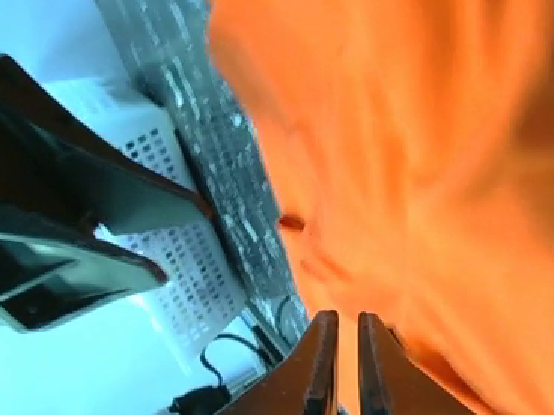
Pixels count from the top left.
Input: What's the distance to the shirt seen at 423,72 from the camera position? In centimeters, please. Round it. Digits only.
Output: 15
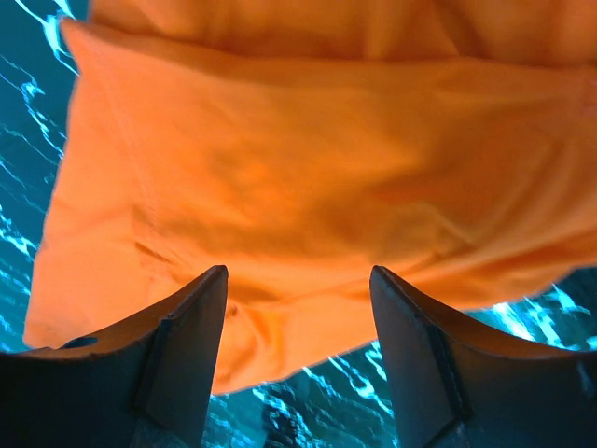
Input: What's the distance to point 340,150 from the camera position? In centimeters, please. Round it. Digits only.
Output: 16
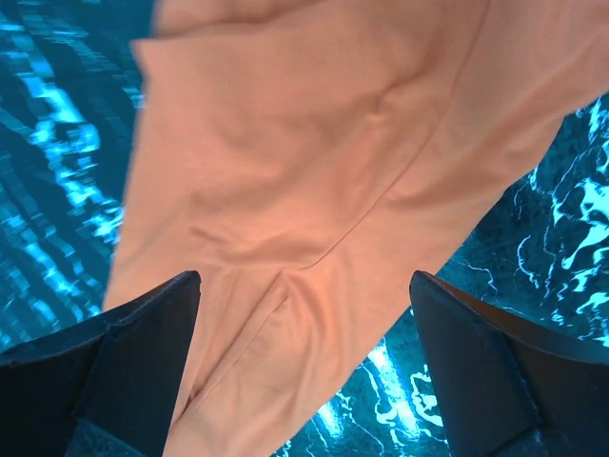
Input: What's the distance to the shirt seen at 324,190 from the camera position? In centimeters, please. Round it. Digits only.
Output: 24
